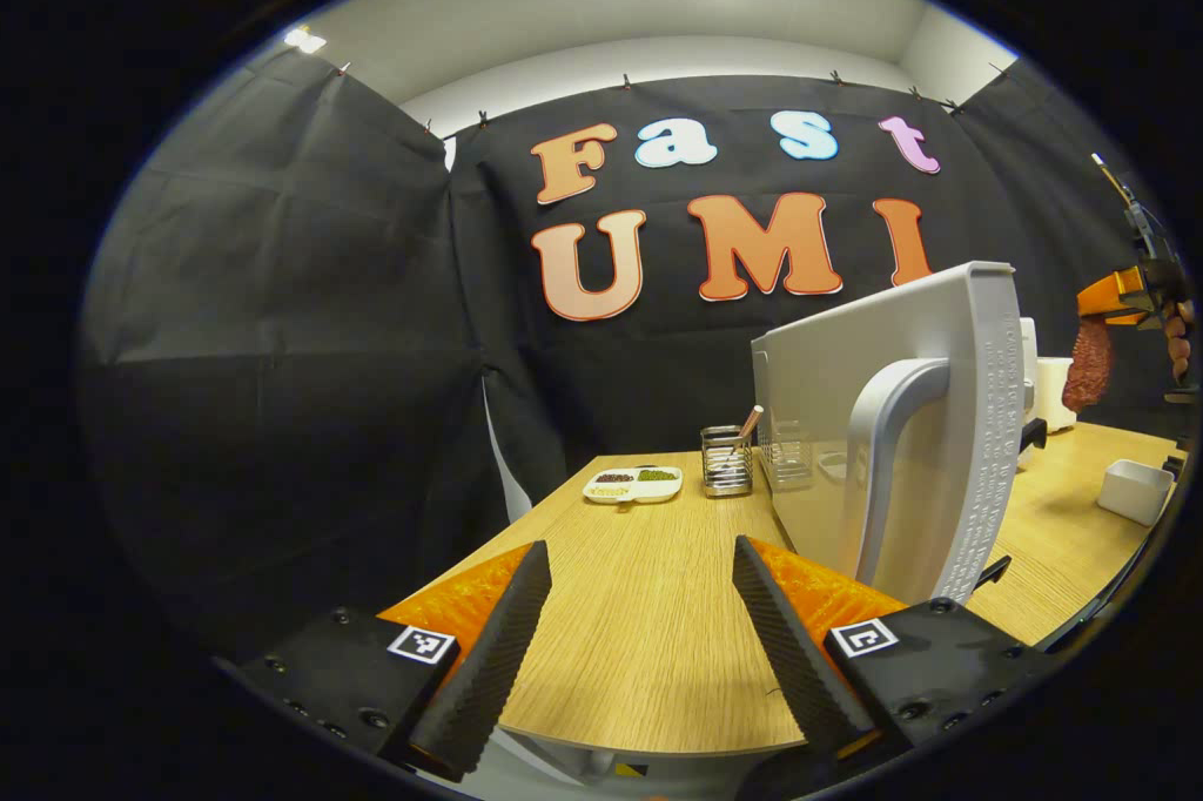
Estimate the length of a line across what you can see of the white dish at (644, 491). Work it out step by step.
Actual size ≈ 16.0 cm
Opposite edges: (584, 486), (681, 483)
Size in the image = √((681 − 584)² + (486 − 483)²) = 97 px
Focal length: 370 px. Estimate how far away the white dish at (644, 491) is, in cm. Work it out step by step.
Depth = focal length × actual size / size in the image = 370 × 16.0 / 97 = 61.0 cm
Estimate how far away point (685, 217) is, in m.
0.824
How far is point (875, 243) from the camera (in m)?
0.736
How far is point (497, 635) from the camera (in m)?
0.073
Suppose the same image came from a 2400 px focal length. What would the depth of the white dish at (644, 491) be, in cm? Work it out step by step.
Depth = focal length × actual size / size in the image = 2400 × 16.0 / 97 = 395.9 cm
